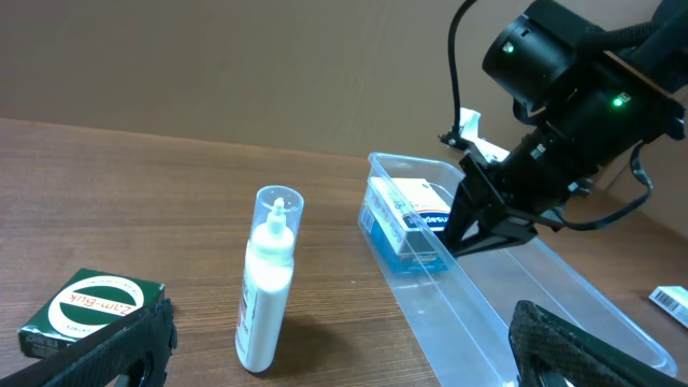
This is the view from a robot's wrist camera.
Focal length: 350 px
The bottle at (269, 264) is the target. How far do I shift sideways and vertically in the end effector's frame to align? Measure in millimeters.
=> Go 46 millimeters left and 61 millimeters down.
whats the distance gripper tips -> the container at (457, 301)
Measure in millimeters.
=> Something like 203 millimeters.
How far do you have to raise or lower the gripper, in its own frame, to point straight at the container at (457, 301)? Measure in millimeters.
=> It's 122 millimeters down.
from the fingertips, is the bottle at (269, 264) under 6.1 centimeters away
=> no
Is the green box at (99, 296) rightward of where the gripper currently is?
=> no
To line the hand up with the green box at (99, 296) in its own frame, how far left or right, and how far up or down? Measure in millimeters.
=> Shift 179 millimeters left and 106 millimeters down.
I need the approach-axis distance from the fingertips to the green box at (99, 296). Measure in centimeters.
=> Around 12.3 centimeters forward.
